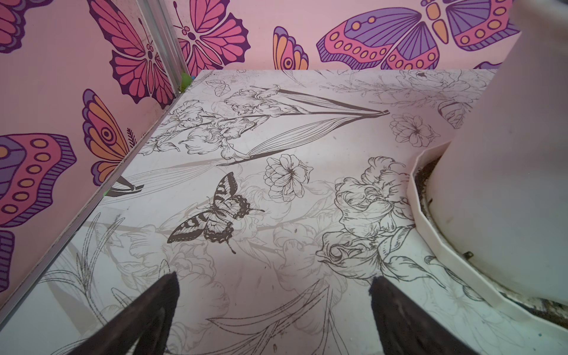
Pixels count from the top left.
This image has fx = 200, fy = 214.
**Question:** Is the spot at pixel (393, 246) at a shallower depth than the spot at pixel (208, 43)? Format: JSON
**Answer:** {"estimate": true}

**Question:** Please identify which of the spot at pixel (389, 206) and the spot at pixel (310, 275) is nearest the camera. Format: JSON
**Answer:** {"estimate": "spot at pixel (310, 275)"}

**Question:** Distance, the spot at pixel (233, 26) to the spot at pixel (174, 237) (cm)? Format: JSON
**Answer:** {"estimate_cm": 36.5}

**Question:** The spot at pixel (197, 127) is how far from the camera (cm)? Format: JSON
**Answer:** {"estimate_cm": 29.4}

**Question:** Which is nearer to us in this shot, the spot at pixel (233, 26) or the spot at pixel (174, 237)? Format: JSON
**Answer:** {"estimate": "spot at pixel (174, 237)"}

